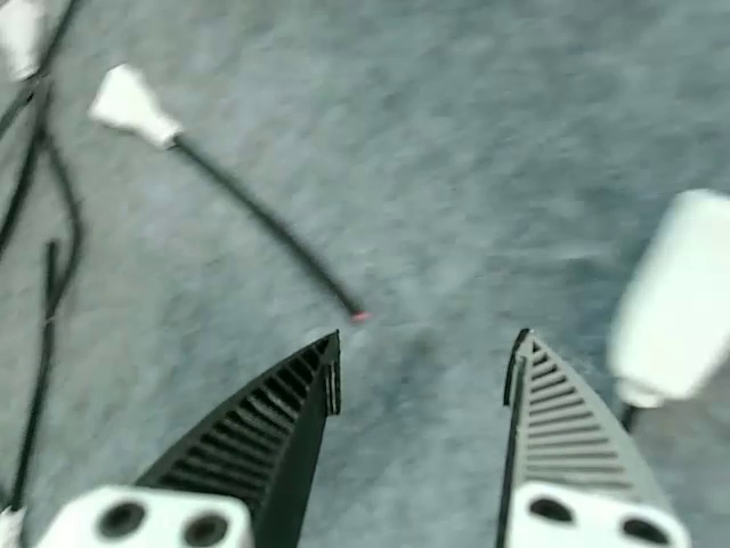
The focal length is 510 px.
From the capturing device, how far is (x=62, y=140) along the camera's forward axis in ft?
0.821

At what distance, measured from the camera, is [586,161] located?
0.516ft

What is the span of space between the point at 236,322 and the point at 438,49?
0.127 meters

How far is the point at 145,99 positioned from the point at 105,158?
0.039 metres

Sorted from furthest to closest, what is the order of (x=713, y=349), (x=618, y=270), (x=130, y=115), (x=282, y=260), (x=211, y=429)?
1. (x=130, y=115)
2. (x=282, y=260)
3. (x=618, y=270)
4. (x=713, y=349)
5. (x=211, y=429)

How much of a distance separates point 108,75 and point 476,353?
188 mm

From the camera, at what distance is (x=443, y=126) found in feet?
0.571

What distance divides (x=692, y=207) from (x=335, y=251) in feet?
0.365

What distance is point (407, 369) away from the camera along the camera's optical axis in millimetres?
179

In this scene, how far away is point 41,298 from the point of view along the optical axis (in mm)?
254

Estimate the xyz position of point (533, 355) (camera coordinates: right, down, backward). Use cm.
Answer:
(3.7, 1.8, -11.4)

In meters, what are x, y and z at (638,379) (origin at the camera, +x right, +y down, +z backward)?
(0.073, 0.028, -0.139)

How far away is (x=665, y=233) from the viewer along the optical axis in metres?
0.142

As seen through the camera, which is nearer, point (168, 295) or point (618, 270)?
point (618, 270)

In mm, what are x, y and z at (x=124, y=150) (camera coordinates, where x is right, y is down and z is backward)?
(-108, -56, -233)

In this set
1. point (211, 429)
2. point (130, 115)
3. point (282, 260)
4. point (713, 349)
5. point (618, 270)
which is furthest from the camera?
point (130, 115)

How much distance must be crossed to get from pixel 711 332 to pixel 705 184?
0.043 m

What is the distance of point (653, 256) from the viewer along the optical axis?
14.4 cm

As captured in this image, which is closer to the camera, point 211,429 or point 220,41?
point 211,429

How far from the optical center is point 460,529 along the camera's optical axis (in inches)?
6.79

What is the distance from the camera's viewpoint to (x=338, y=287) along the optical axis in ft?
0.620

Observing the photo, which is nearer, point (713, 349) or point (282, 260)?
point (713, 349)

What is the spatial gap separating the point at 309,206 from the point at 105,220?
4.21 inches
